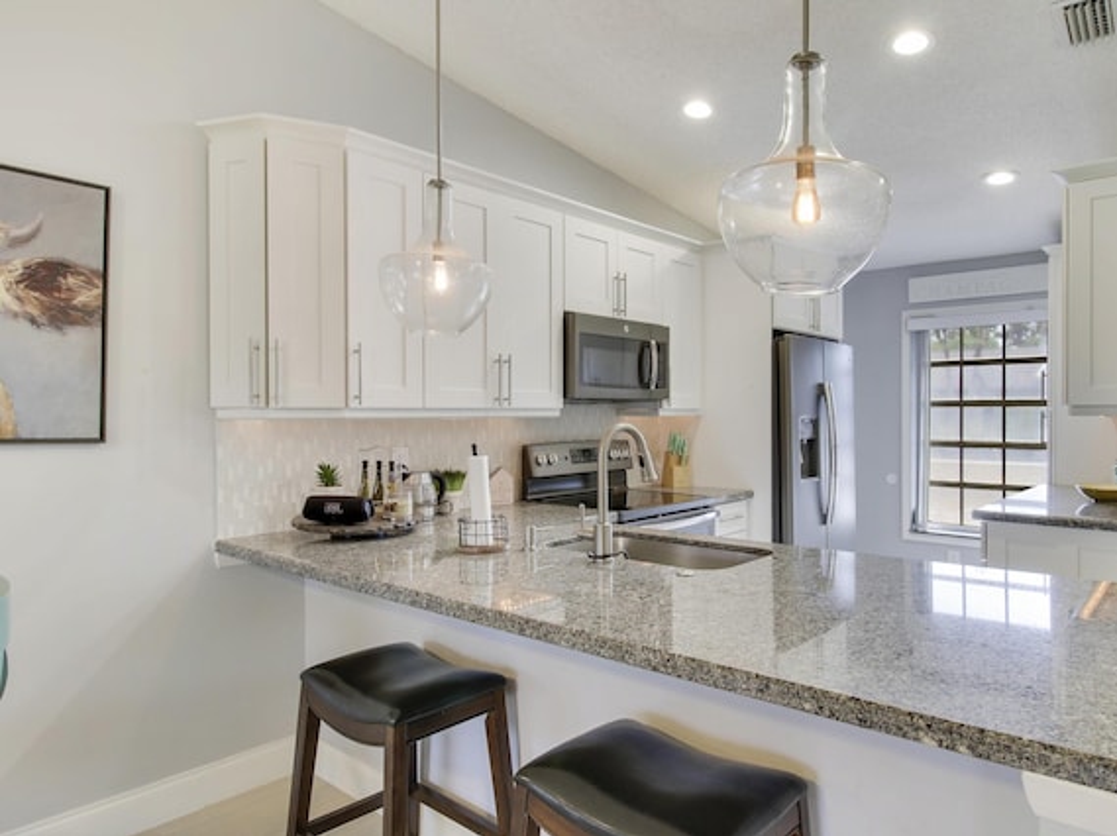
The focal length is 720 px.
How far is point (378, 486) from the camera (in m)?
2.914
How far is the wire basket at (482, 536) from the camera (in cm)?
218.2
